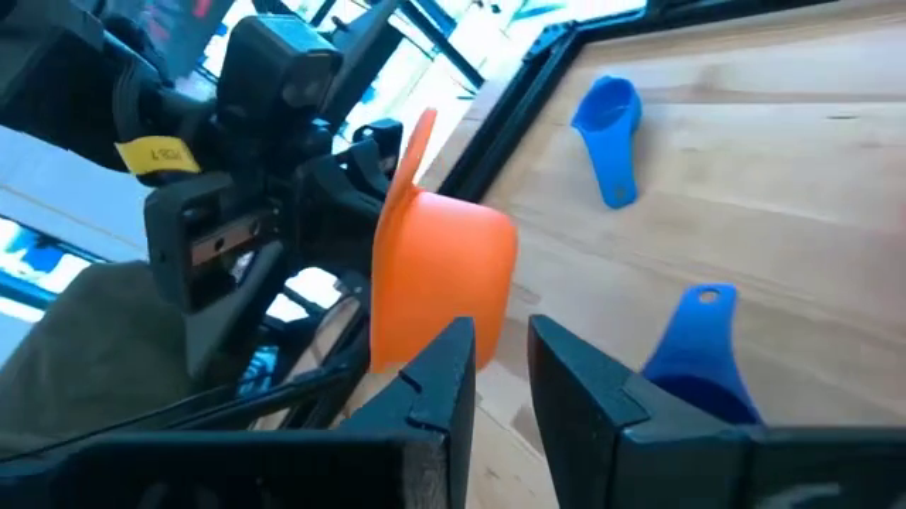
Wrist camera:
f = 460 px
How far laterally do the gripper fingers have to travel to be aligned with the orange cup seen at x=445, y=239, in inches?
0.7 to the left
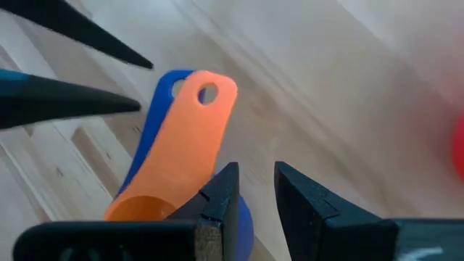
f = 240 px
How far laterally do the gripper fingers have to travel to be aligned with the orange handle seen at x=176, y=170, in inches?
1.5 to the left
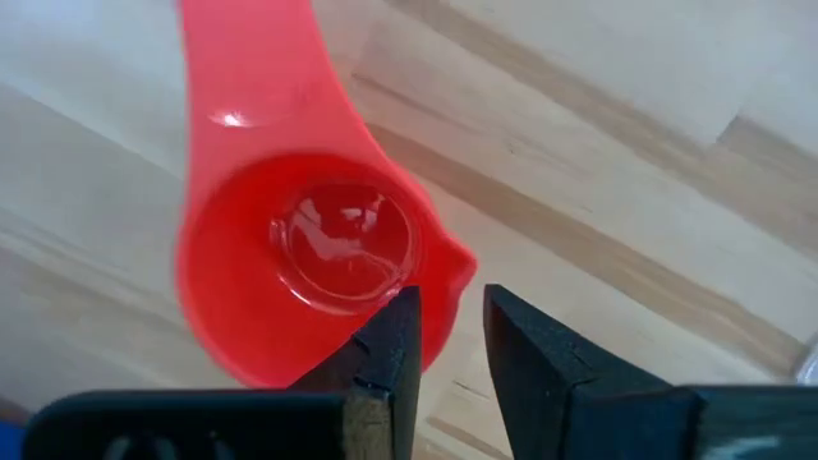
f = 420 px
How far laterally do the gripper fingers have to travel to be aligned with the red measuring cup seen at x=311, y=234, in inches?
1.9 to the left
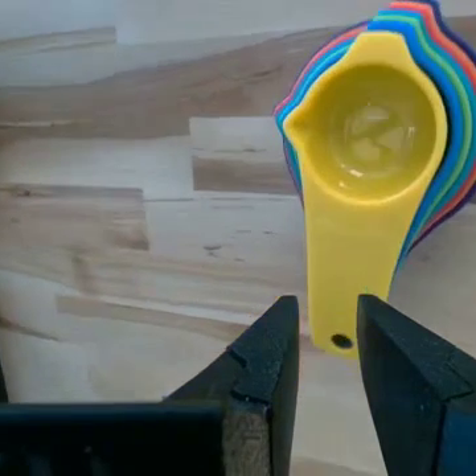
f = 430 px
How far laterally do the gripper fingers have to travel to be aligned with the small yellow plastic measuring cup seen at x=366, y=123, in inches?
0.7 to the right
